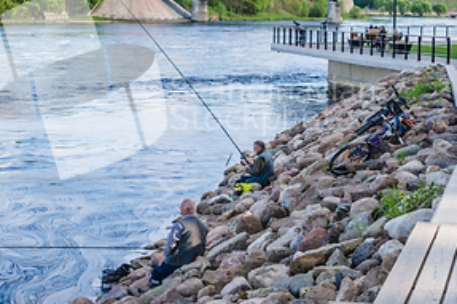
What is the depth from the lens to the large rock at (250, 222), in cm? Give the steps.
Opposite edges: (235, 227), (263, 227)
Real size across the line of sight ≈ 29.7 cm
Size in pixels = 263 − 235 = 28 px
Focal length ≈ 740 px
Depth = focal length × real size / size in pixels = 740 × 29.7 / 28 = 784.9 cm
